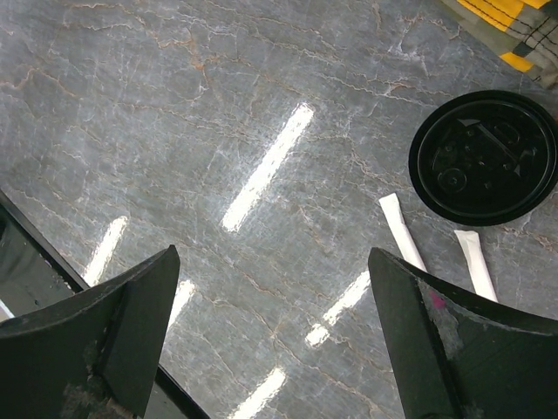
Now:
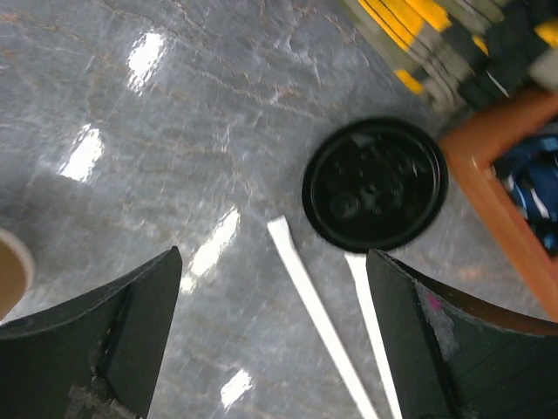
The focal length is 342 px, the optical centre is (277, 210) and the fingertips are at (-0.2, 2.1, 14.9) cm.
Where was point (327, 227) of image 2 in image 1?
[437, 202]
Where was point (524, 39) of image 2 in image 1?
out of view
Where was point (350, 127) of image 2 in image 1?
[451, 103]
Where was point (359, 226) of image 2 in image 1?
[469, 200]
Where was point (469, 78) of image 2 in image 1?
out of view
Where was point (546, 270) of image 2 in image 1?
out of view
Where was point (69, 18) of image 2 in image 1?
[247, 53]
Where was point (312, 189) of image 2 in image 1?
[419, 166]
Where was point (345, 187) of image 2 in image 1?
[452, 163]
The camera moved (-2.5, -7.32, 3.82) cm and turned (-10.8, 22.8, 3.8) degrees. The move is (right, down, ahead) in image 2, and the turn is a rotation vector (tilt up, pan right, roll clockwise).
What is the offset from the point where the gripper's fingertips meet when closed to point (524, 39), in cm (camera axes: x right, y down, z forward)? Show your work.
Same point in image 1: out of view, so can't triangulate
Estimated depth ≈ 16.3 cm
Right of the camera = (x − centre x) × depth / focal length = (524 − 277) × 16.3 / 342 = 11.8 cm
Down from the camera = (y − centre y) × depth / focal length = (39 − 210) × 16.3 / 342 = -8.2 cm
From the fingertips = (right, down, depth) − fingertips = (11.8, -8.2, 16.3) − (-0.2, 2.1, 14.9) = (12.0, -10.3, 1.4) cm
Between the fingers? no
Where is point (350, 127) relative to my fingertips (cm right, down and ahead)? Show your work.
Same point in image 1: (451, 103)
Lens distortion: small
With the camera's turn undone = (451, 103) rotated by (10.8, -22.8, -3.8) degrees = (300, 36)
Disparity in y = 36 − 127 = -91 px
Pixels from centre = 36 − 210 = -174 px
Depth = (focal length × move down − pixels from centre × move ahead) / disparity = (342 × (-7.32) − (-174) × 3.82) / (-91) = (-2503.44 − (-664.68)) / (-91) = -1838.76 / (-91) = 20.2 cm
Right of the camera = (x − centre x) × depth / focal length = (350 − 277) × 20.2 / 342 = 4.3 cm
Down from the camera = (y − centre y) × depth / focal length = (127 − 210) × 20.2 / 342 = -4.9 cm
From the fingertips = (right, down, depth) − fingertips = (4.3, -4.9, 20.2) − (-0.2, 2.1, 14.9) = (4.5, -7.0, 5.3) cm
Between the fingers? no
